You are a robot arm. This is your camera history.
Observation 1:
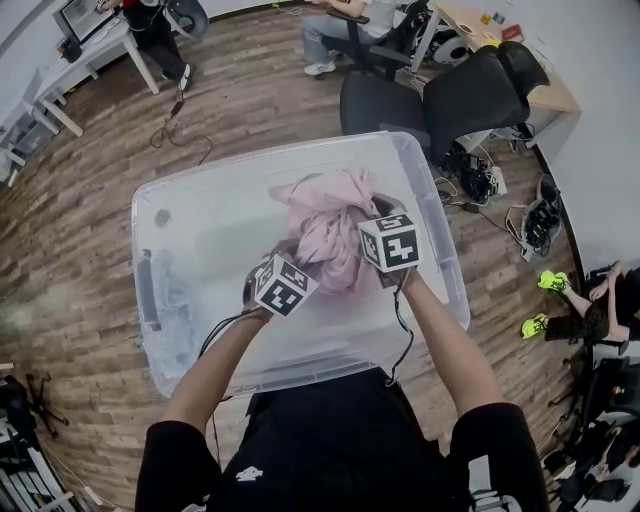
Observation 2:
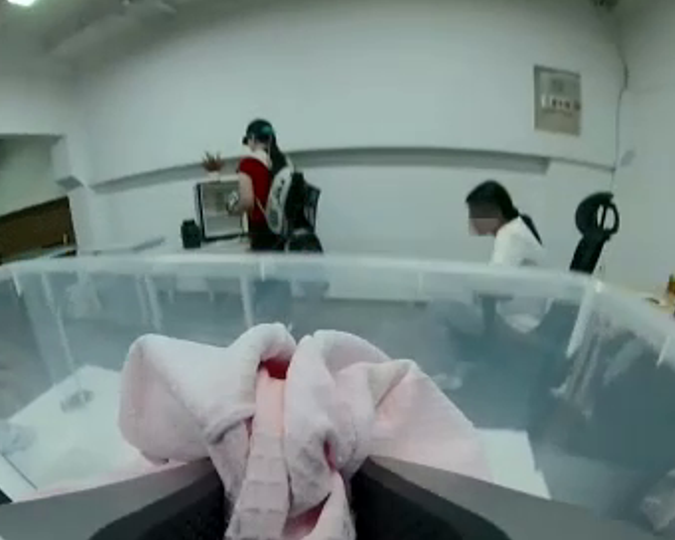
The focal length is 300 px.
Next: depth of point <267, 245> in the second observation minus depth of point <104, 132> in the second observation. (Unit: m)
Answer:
-0.8
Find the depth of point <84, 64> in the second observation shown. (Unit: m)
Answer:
2.5
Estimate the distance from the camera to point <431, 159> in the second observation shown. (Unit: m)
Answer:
2.5
